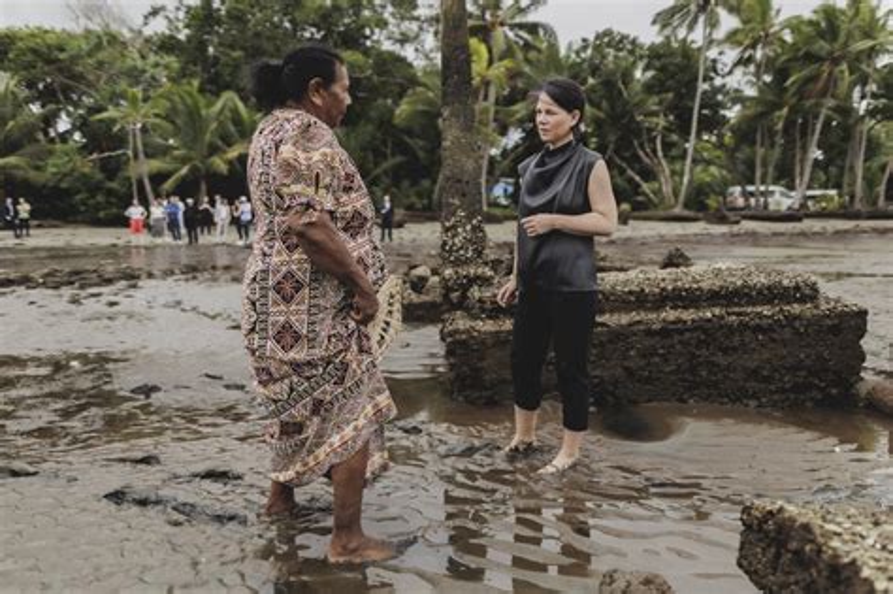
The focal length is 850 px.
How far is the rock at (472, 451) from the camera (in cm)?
430.1
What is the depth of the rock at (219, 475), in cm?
395.3
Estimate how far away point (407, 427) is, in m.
4.809
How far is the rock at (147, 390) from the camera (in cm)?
593.2
